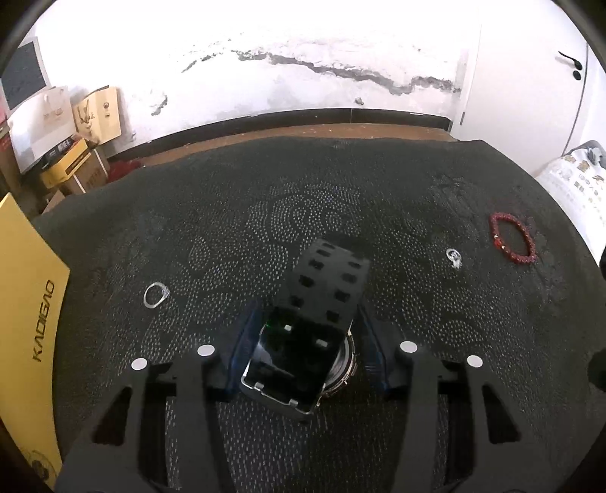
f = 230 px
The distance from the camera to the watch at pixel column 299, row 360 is 81 mm.
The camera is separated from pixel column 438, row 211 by 179 mm.
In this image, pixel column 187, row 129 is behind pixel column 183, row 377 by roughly 1125 mm.
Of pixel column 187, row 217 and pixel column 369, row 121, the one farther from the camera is pixel column 369, row 121.
